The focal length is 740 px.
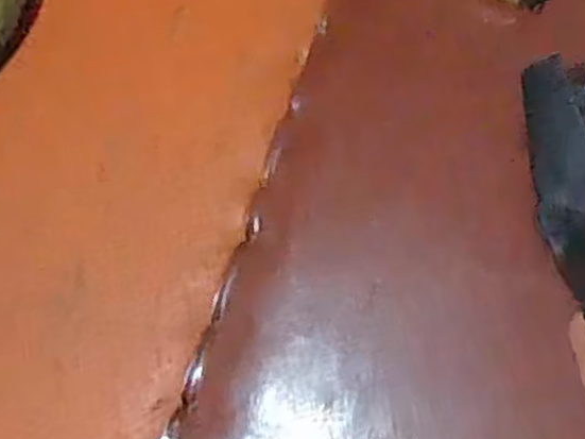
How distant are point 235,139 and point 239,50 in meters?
0.080

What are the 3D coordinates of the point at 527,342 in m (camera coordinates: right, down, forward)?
(0.161, 0.085, 0.495)

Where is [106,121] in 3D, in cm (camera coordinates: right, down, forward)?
(-13.8, -7.7, 60.6)

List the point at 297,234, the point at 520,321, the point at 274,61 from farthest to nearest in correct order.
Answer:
1. the point at 274,61
2. the point at 297,234
3. the point at 520,321

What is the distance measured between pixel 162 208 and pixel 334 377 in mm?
180

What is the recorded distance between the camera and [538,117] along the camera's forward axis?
488 millimetres

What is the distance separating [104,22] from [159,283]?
21.6 centimetres

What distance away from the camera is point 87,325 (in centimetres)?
56.6

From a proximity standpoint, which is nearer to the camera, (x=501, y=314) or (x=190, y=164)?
(x=501, y=314)

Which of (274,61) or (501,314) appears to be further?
(274,61)

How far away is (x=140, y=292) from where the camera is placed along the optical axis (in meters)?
0.566

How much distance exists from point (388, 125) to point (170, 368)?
0.760ft

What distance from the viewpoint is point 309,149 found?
0.564 m

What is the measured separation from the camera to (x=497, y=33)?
551 mm

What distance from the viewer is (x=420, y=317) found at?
52.1cm

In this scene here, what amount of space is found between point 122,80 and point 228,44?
3.41 inches

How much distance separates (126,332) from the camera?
56.1cm

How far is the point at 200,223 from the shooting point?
575 millimetres

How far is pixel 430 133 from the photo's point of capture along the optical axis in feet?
1.792

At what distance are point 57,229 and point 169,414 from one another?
0.518ft

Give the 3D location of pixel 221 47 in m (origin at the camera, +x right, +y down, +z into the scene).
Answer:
(-0.055, -0.141, 0.618)

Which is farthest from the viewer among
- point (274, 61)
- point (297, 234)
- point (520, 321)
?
point (274, 61)

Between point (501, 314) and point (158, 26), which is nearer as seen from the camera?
point (501, 314)
